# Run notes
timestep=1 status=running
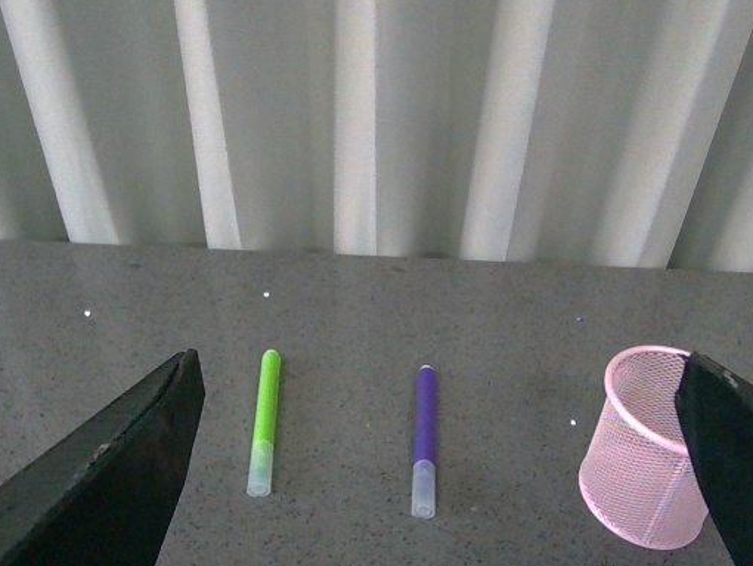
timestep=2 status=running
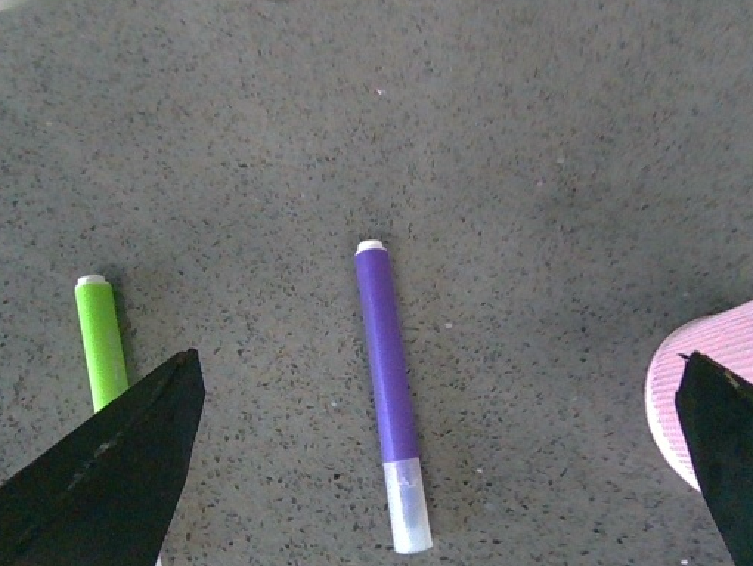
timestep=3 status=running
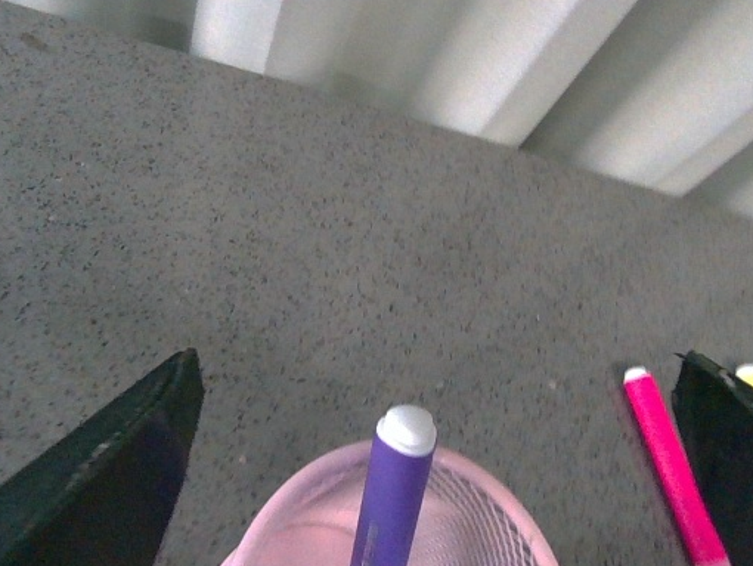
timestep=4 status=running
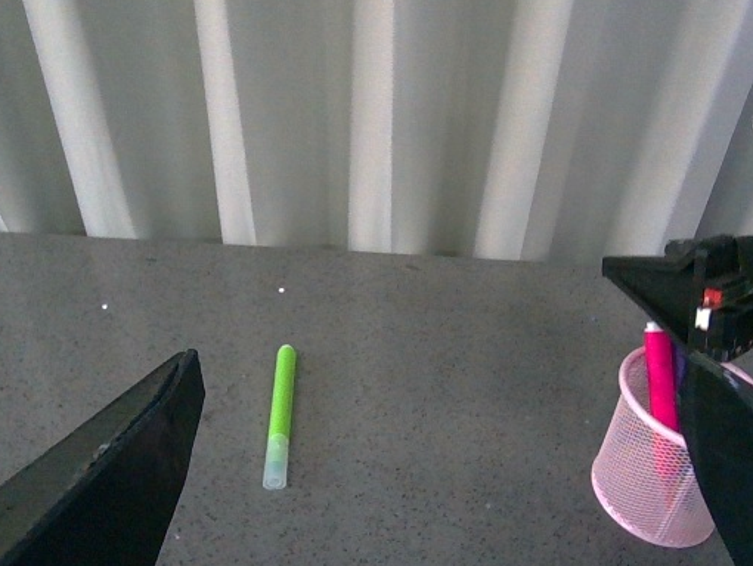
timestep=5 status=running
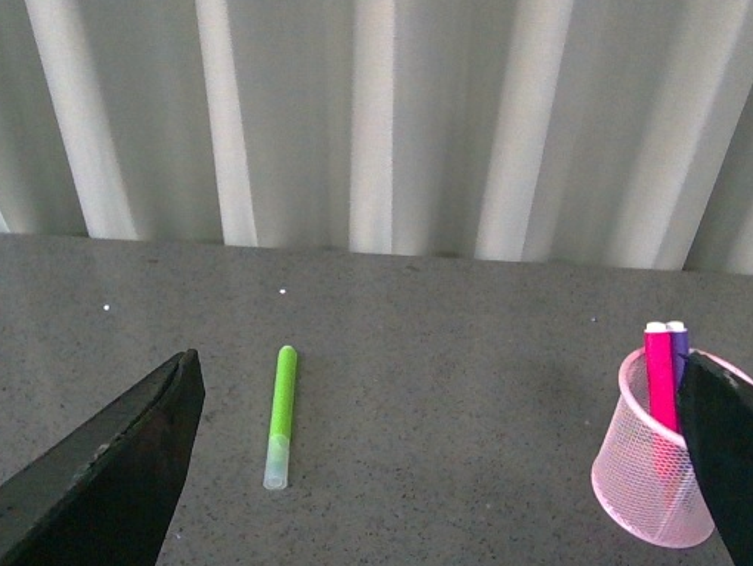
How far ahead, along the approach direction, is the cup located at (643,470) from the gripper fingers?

167 millimeters.

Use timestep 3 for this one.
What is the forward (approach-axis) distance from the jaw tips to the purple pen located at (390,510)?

12 millimeters.

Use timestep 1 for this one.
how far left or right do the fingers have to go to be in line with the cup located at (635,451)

141 millimeters to the right.

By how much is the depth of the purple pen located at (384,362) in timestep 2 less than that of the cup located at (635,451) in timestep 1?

86 millimeters.

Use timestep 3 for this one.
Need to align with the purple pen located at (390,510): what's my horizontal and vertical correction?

7 millimeters to the left and 52 millimeters down.

